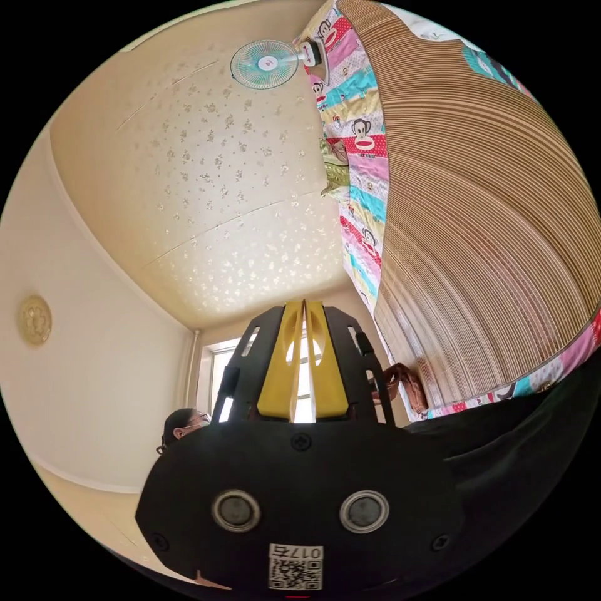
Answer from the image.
the cartoon-print sheet at (357, 163) distance from lens (m): 0.6
point (156, 278) distance from lens (m): 1.4
point (204, 246) distance from lens (m): 1.2
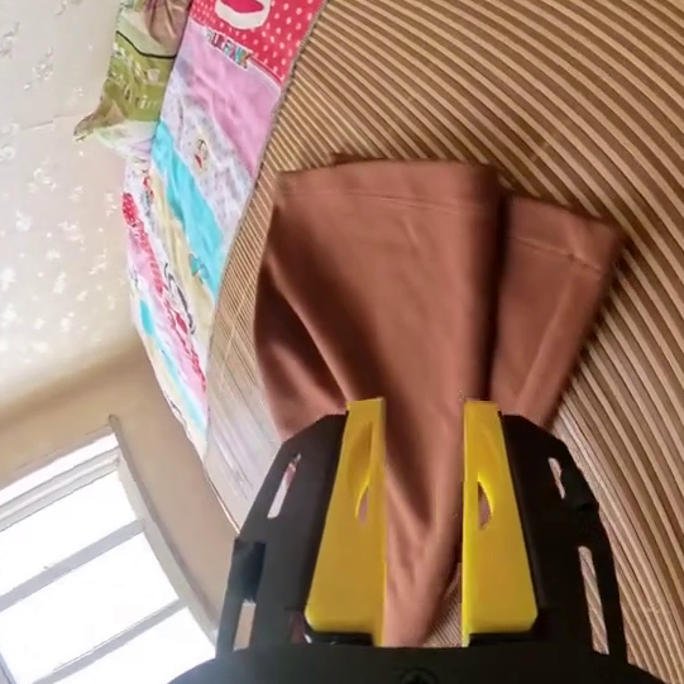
point (407, 355) distance from lens (m): 0.2
point (534, 103) distance from lens (m): 0.1
point (537, 147) distance from lens (m): 0.1
